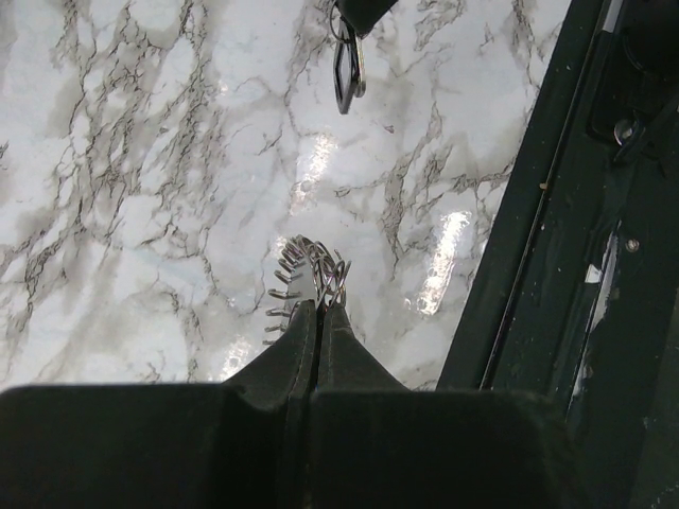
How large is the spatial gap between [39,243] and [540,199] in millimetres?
397

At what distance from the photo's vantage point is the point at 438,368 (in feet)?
1.03

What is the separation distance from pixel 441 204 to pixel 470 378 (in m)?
0.14

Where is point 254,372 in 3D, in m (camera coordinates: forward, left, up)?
(0.085, 0.018, -0.023)

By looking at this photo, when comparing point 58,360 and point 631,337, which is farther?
point 631,337

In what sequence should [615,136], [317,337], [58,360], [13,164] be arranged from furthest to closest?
[615,136]
[13,164]
[58,360]
[317,337]

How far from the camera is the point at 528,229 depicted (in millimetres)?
345

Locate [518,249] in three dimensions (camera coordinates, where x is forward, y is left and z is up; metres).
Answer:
(0.340, -0.145, 0.008)

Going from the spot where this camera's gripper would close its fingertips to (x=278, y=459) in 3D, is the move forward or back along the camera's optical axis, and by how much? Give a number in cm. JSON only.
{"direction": "back", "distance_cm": 9.4}

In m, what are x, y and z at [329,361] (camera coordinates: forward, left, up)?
(0.091, 0.003, -0.022)

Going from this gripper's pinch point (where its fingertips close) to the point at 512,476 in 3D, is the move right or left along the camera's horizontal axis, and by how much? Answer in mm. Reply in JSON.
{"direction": "right", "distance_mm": 19}

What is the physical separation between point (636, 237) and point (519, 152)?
0.12 metres

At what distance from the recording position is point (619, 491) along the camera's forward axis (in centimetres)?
30.4

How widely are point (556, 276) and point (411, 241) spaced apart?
4.84 inches

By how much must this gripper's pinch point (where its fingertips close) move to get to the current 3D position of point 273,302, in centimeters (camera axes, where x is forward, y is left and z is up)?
(16.3, 4.6, -1.4)

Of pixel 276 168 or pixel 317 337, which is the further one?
pixel 276 168

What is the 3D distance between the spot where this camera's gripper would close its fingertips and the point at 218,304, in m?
0.18

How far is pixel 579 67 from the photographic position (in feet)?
1.23

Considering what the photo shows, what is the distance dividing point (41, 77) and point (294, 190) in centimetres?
22.3

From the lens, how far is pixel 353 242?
1.069 ft

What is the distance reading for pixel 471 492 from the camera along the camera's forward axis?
29 millimetres

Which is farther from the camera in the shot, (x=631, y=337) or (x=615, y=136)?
(x=615, y=136)

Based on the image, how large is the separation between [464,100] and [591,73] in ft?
0.42

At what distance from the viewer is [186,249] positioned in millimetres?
314

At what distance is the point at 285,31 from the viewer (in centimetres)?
35.6

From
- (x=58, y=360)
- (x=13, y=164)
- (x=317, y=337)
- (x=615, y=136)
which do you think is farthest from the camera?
(x=615, y=136)

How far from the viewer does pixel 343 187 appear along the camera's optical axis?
334 millimetres
